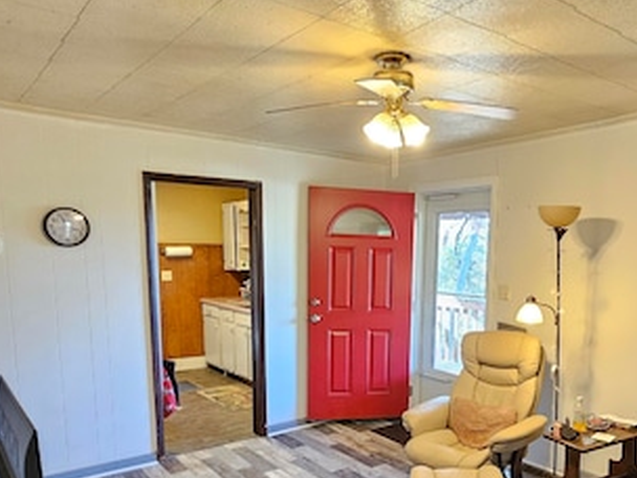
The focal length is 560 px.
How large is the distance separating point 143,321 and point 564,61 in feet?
10.1

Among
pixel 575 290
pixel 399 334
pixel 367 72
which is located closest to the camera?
pixel 367 72

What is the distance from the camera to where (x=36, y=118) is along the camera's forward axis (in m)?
3.82

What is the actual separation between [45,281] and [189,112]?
1.34 metres

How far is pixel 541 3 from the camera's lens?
182cm

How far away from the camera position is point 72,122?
3.91 m

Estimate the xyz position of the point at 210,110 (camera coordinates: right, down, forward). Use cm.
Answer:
(-57, -71, 362)

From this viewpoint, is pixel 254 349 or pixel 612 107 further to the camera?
pixel 254 349

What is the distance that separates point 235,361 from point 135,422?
229 cm

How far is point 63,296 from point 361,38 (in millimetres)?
2558

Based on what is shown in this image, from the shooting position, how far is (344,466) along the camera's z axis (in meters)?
3.70

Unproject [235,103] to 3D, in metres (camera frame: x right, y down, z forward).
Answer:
(-0.40, -0.71, 3.43)

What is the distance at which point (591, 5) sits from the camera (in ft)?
5.85

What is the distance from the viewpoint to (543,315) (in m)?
3.53

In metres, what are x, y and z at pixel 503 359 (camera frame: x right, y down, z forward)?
(1.19, 0.77, 3.34)

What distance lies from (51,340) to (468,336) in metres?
2.59

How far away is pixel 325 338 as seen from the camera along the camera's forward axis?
4.66 m

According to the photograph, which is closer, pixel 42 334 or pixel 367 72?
pixel 367 72

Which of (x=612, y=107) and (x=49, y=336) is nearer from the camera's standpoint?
(x=612, y=107)

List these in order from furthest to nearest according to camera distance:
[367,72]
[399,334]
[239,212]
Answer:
[239,212] > [399,334] > [367,72]

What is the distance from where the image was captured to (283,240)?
181 inches

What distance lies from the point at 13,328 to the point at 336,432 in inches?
89.2

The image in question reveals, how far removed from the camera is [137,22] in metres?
2.33
